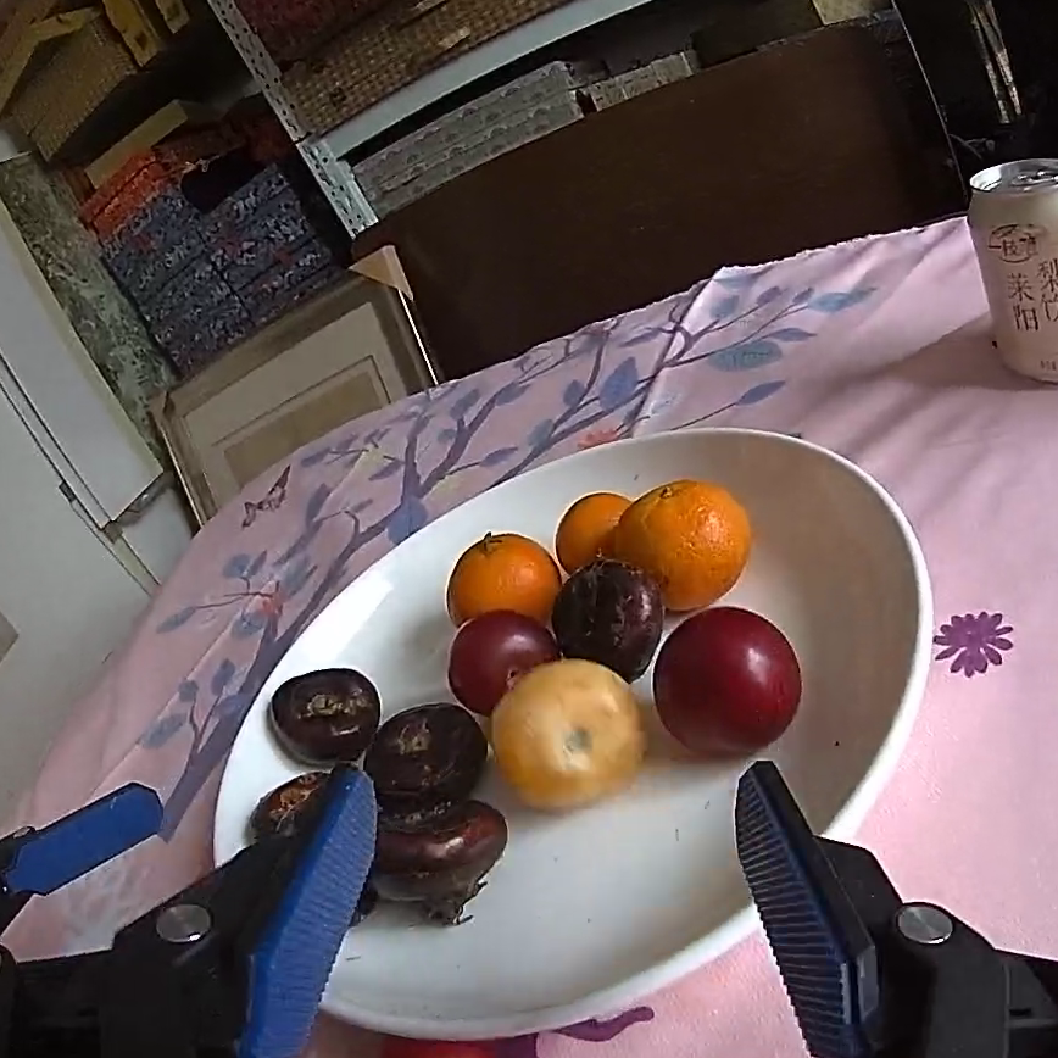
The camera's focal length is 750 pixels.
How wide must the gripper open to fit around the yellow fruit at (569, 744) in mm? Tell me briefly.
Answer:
45mm wide.
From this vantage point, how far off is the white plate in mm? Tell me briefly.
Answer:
189mm.
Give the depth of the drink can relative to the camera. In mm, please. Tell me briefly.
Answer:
Its depth is about 228mm.
